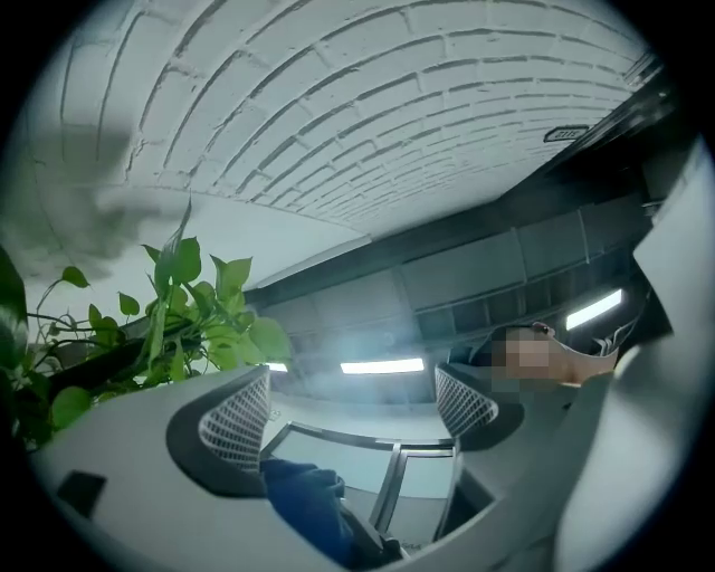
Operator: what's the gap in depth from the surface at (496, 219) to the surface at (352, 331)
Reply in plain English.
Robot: The additional distance from the camera to the surface at (352, 331), beyond the surface at (496, 219), is 0.94 meters.
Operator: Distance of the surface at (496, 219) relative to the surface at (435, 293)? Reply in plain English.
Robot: A string stretched from the surface at (435, 293) to the surface at (496, 219) would measure 1.19 meters.
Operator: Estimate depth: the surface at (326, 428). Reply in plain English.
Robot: In camera coordinates, the surface at (326, 428) has a depth of 2.45 meters.
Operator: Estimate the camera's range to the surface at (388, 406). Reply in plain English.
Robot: The surface at (388, 406) has a depth from the camera of 2.61 meters.
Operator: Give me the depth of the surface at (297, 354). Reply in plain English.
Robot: The z-distance from the camera to the surface at (297, 354) is 3.13 meters.
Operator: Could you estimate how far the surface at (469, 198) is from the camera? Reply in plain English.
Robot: The distance from the camera to the surface at (469, 198) comes out to 1.16 meters.
